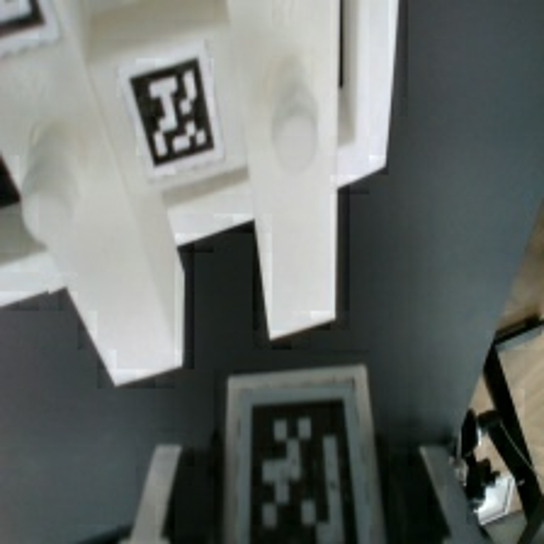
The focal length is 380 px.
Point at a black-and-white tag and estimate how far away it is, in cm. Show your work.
Position in the image: (171, 100)
Edge pixels: (134, 122), (214, 100)
Size in the image = √((214 − 134)² + (122 − 100)²) = 83 px
Physical size ≈ 2.4 cm
Distance = focal length × physical size ÷ size in the image = 380 × 2.4 ÷ 83 = 11.0 cm
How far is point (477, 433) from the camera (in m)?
0.640
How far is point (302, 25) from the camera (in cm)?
11.0
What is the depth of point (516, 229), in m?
0.350
